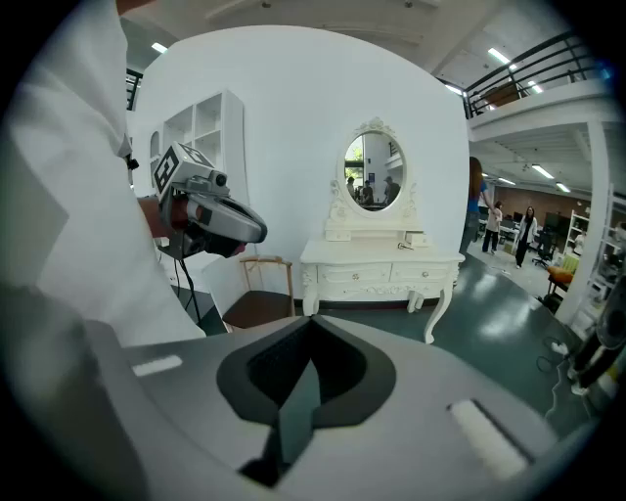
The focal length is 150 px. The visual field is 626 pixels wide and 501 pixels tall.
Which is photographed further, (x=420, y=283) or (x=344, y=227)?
(x=344, y=227)

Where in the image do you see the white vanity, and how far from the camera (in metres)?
[382, 259], 0.759 metres

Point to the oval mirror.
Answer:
(372, 167)

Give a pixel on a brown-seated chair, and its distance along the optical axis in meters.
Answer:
[257, 307], 0.976 meters

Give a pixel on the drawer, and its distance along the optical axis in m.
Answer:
(357, 274), 0.797 m

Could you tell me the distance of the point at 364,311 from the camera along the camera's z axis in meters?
1.380

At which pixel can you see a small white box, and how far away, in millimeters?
(414, 239), 893 millimeters

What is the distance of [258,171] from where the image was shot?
3.739 feet

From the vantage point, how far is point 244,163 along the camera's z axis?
3.533 ft

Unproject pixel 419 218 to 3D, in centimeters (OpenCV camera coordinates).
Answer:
(86.8, -23.6, 104.8)

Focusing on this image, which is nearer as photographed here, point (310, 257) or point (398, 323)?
point (310, 257)

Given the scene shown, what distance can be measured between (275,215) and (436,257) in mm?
1226

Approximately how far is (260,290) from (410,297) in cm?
143.0

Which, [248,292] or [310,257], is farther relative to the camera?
[248,292]

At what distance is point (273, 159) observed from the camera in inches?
43.15

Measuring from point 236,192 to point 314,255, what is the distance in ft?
2.528

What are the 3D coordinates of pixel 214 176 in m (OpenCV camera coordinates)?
(-0.126, -0.091, 0.158)

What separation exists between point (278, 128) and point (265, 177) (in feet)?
1.392

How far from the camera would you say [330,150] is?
101.2 cm

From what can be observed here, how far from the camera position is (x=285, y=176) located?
3.716 feet

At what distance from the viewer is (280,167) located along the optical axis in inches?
43.76

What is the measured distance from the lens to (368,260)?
2.512 feet
